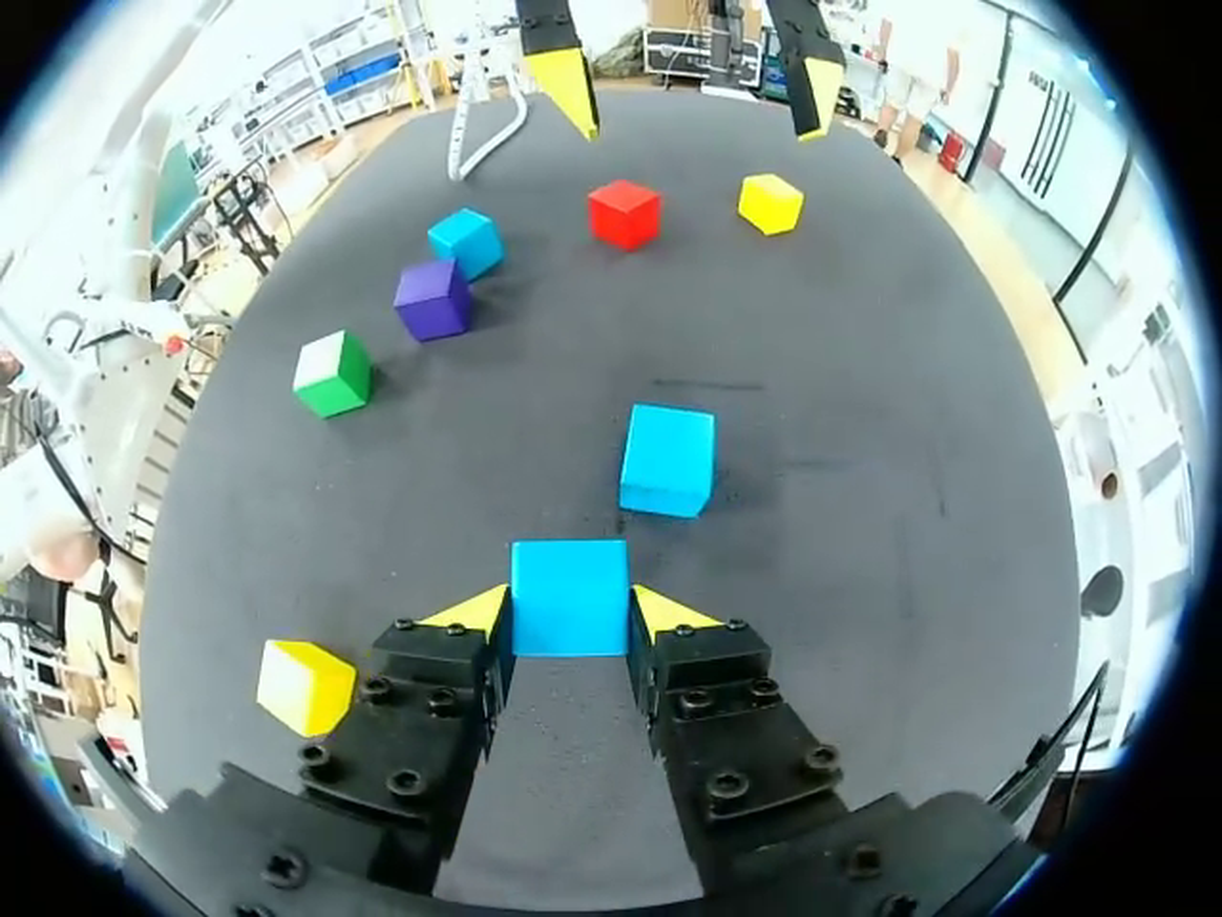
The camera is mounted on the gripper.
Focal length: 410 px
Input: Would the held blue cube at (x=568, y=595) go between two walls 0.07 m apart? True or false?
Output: true
